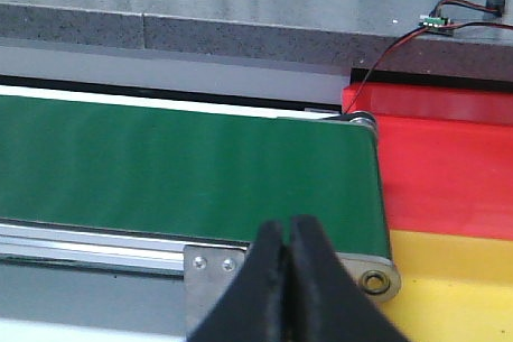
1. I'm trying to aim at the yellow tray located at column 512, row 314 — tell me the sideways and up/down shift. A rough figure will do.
Move 14 cm right and 17 cm down to align with the yellow tray located at column 512, row 314.
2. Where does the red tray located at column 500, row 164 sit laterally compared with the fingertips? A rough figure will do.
20 cm right to line up with the red tray located at column 500, row 164.
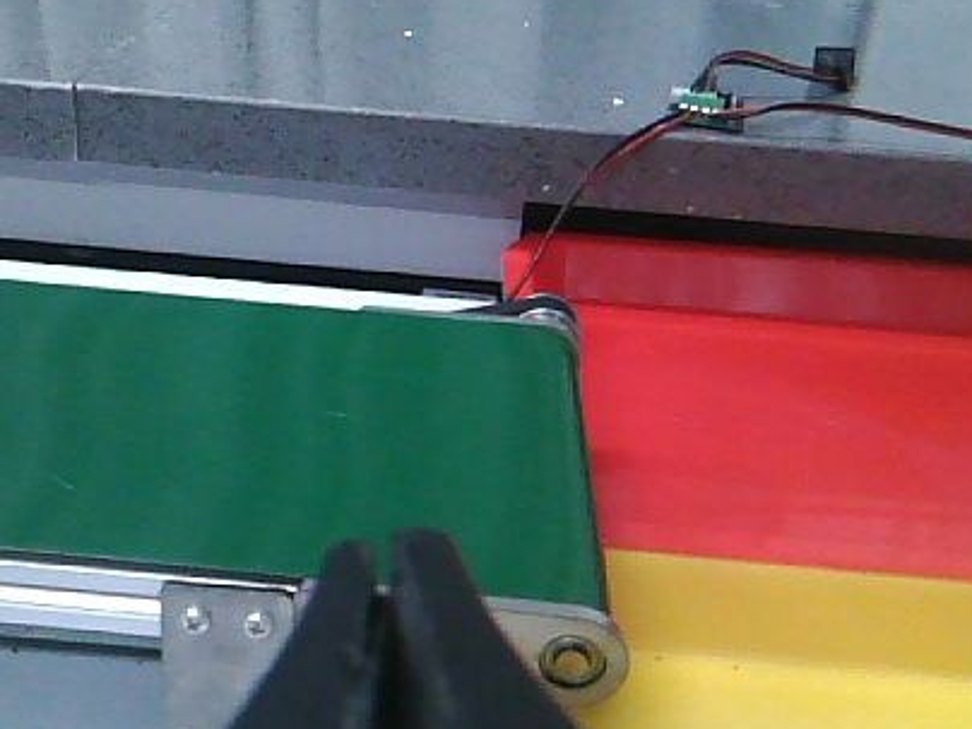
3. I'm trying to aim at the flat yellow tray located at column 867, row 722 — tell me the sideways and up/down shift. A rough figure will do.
Move 14 cm right and 17 cm down to align with the flat yellow tray located at column 867, row 722.
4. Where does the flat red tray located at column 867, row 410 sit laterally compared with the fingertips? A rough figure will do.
21 cm right to line up with the flat red tray located at column 867, row 410.
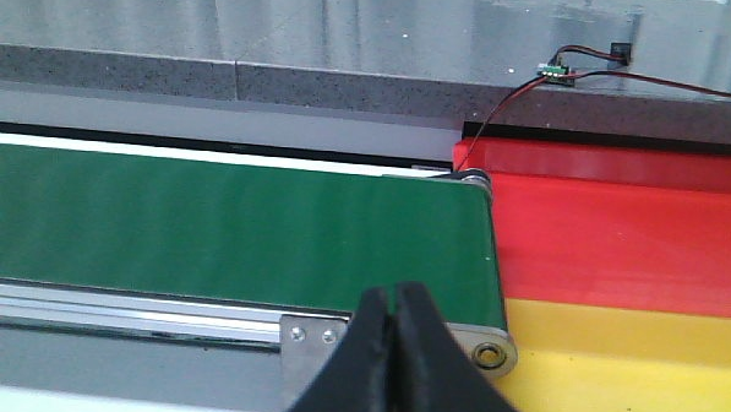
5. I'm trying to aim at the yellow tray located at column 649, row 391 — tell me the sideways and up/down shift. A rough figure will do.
Move 15 cm right and 17 cm down to align with the yellow tray located at column 649, row 391.
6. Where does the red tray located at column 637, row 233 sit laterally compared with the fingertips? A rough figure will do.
20 cm right to line up with the red tray located at column 637, row 233.
